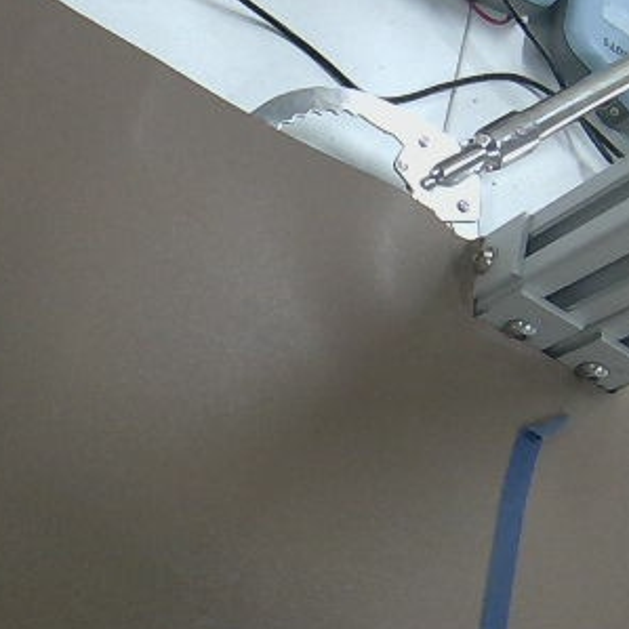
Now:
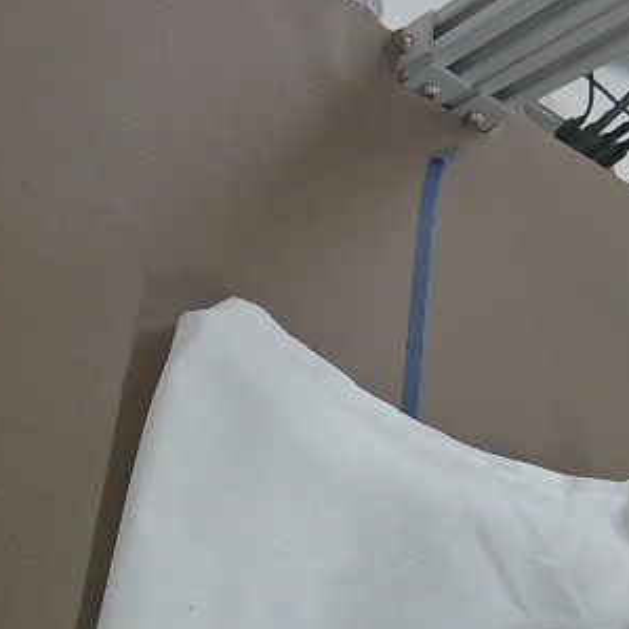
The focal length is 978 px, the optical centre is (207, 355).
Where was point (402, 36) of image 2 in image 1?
[482, 249]
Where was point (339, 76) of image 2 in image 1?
[378, 304]
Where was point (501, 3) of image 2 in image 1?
[627, 208]
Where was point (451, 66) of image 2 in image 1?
[551, 296]
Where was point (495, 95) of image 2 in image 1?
[625, 342]
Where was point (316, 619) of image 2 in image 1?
out of view
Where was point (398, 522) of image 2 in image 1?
out of view
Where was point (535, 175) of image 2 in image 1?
out of view
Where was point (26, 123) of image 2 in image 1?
out of view
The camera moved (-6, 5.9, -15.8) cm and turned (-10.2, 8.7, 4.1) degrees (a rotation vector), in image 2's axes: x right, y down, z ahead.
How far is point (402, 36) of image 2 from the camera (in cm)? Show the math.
Same point in image 1: (482, 249)
Lens distortion: small
With the camera's turn undone = (482, 249) rotated by (10.2, -8.7, -4.1) degrees = (320, 59)
Shift in x = 320 - 402 = -82 px
Pixels from centre = 320 - 207 = 113 px
Depth = (focal length * move right - pixels from centre * move ahead) / shift = (978 * (-6) - 113 * (-15.8)) / (-82) = (-5868 - (-1785.4)) / (-82) = -4082.6 / (-82) = 49.8 cm
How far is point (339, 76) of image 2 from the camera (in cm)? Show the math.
Same point in image 1: (378, 304)
Lens distortion: small
With the camera's turn undone = (378, 304) rotated by (10.2, -8.7, -4.1) degrees = (220, 121)
Shift in x = 220 - 339 = -119 px
Pixels from centre = 220 - 207 = 13 px
Depth = (focal length * move right - pixels from centre * move ahead) / shift = (978 * (-6) - 13 * (-15.8)) / (-119) = (-5868 - (-205.4)) / (-119) = -5662.6 / (-119) = 47.6 cm
